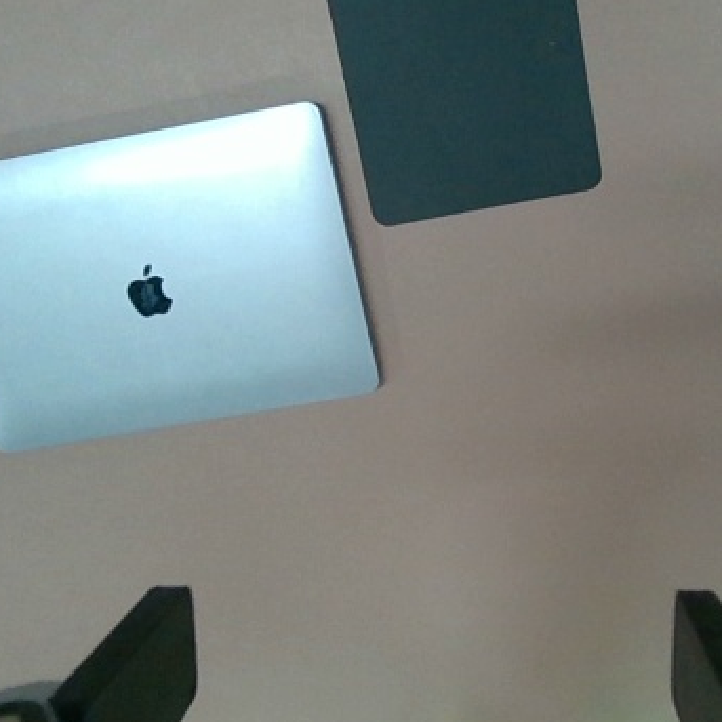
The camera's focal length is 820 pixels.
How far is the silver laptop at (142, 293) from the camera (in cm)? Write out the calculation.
Physical size: about 21.1 cm
Opposite edges: (113, 138), (167, 424)
Apparent size = sqrt((167 - 113)^2 + (424 - 138)^2) = 291 px
Distance from the camera = focal length * physical size / apparent size = 820 * 21.1 / 291 = 59.5 cm
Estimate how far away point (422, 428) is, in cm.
62.2
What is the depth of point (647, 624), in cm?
66.5
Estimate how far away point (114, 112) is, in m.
0.563
